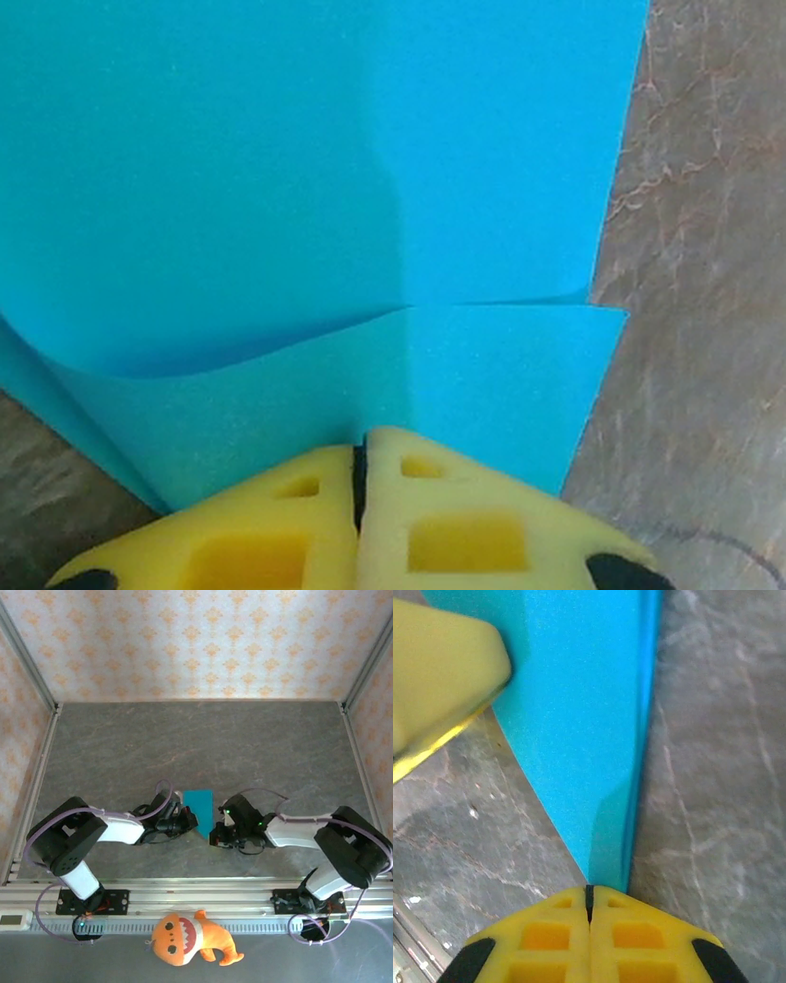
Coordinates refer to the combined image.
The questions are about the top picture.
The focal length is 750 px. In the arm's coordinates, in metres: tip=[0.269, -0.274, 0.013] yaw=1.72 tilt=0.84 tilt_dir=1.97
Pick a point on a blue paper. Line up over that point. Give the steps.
Blue paper: pixel (335, 27)
Where the gripper would land: (353, 464)
Gap right in the image ≈ 0.000 m
Gap up in the image ≈ 0.056 m
Image right, in the arm's axes = (cos(yaw), sin(yaw)) = (cos(1.72), sin(1.72)) = (-0.149, 0.989)
Image up, in the arm's axes = (-sin(yaw), cos(yaw)) = (-0.989, -0.149)
Move = gap right × image right + gap up × image up = 0.000 × (-0.149, 0.989) + 0.056 × (-0.989, -0.149) = (-0.055, -0.008) m
Target = tip + move = (0.269, -0.274) + (-0.055, -0.008) = (0.214, -0.282) m
Length of the move = √((-0.055)² + (-0.008)²) = 0.056 m
Already lined up (within 0.02 m)? 0.056 ≥ 0.02, so no
